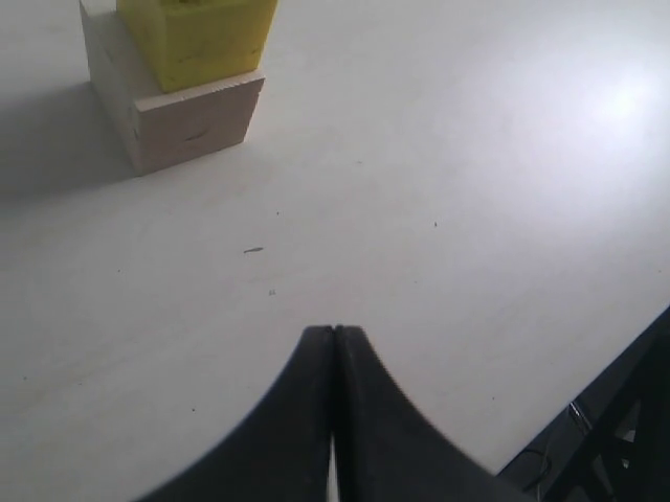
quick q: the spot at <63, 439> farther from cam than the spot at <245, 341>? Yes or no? no
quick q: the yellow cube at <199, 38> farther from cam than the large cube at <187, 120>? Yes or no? no
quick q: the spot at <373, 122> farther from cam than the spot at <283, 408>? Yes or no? yes
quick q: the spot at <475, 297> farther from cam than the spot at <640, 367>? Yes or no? no
